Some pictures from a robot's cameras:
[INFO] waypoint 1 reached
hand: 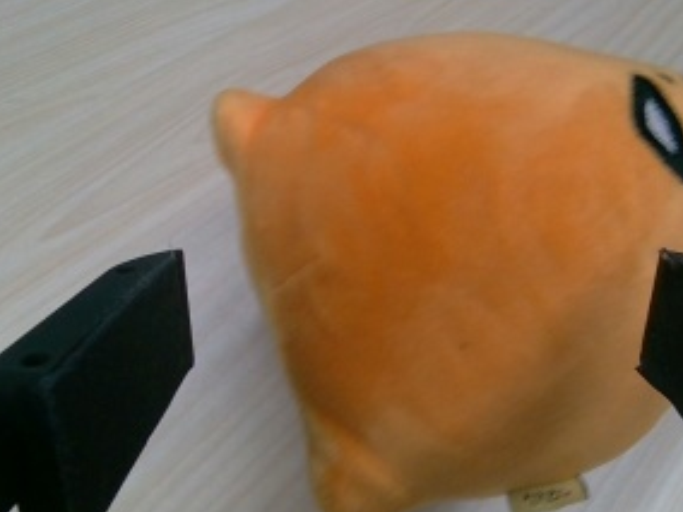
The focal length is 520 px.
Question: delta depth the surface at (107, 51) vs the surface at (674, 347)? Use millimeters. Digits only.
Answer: 180

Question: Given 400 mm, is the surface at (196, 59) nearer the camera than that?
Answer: yes

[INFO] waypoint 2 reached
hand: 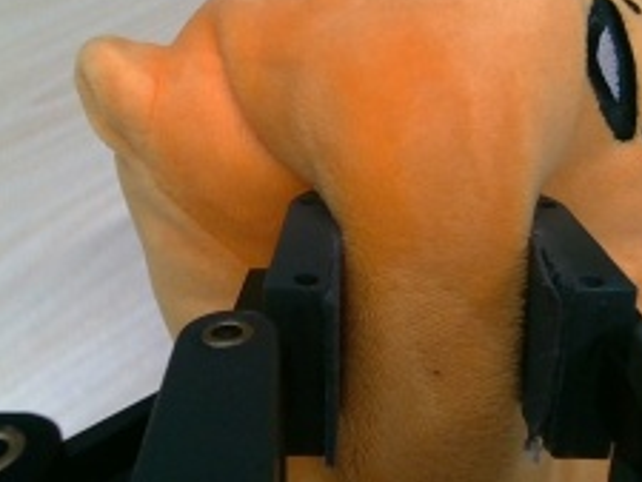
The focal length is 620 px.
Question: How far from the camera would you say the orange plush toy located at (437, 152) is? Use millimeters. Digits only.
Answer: 85

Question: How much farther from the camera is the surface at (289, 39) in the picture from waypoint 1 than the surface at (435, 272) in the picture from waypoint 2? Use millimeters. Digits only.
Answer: 184

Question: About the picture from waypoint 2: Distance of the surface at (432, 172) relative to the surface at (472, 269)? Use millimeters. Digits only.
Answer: 15

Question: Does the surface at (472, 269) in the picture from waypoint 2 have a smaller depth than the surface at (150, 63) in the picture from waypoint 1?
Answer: yes

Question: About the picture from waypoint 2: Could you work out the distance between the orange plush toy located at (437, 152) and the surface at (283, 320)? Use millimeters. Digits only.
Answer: 31

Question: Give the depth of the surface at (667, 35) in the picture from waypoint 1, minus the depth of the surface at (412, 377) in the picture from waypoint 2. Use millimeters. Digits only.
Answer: 198

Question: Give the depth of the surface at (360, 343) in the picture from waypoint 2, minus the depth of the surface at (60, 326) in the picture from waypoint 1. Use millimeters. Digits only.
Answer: 20

